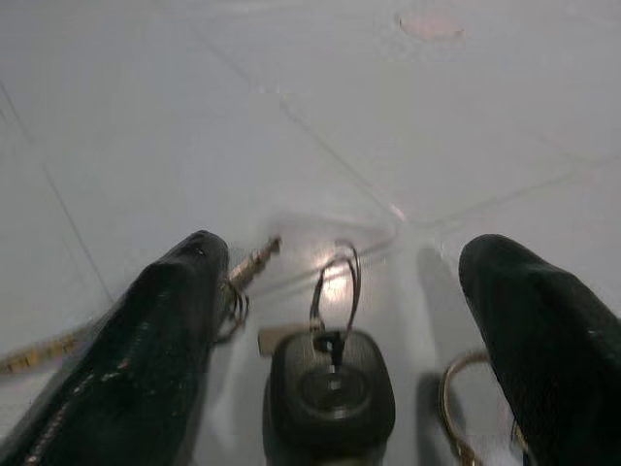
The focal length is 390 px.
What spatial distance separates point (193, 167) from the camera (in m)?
0.167

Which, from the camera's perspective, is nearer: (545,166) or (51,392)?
(51,392)

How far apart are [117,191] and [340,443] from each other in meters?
0.120

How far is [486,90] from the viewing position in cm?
24.0

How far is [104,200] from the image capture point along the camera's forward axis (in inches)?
5.92

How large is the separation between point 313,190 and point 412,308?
0.063m

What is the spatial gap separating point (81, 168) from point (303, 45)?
6.26 inches

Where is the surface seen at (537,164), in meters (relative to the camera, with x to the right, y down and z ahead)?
(0.113, -0.030, 0.194)

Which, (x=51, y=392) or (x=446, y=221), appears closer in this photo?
(x=51, y=392)

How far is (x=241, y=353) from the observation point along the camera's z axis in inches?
4.49

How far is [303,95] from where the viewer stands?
0.703ft

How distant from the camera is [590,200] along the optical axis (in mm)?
180

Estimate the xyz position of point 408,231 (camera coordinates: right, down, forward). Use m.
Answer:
(0.039, 0.002, 0.155)

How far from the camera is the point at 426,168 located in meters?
0.183

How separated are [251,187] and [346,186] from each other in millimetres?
40

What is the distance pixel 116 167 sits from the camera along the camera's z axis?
16.3 cm

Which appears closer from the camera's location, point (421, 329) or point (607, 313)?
point (607, 313)

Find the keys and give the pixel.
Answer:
[324, 373]
